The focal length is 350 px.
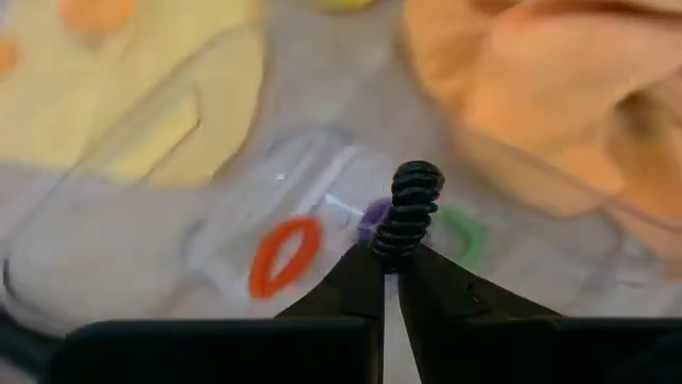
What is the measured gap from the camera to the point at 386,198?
203 millimetres

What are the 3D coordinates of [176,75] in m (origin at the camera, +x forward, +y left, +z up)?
(0.216, 0.106, 0.077)

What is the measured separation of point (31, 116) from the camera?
21.4cm

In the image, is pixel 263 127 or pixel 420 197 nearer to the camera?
pixel 420 197

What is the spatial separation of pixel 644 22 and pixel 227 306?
0.950ft

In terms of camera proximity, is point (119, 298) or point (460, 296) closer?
point (460, 296)

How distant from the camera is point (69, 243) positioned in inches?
8.08

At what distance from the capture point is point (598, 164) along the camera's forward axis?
0.20m

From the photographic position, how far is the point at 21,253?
8.06 inches

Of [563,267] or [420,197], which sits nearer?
[420,197]

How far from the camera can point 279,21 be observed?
0.728ft

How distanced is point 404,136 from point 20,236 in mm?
239

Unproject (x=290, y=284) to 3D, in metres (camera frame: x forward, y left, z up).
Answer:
(0.200, 0.031, -0.050)

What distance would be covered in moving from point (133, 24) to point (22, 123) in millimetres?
92

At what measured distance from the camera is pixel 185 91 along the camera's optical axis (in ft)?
0.70

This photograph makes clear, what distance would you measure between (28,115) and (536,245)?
322mm

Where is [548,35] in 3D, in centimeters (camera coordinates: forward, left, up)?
(18.1, -10.8, 8.6)

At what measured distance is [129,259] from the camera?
0.669 feet

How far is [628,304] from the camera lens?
0.646 feet

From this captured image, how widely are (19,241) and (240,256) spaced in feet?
0.44

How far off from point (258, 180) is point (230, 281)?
0.201 ft
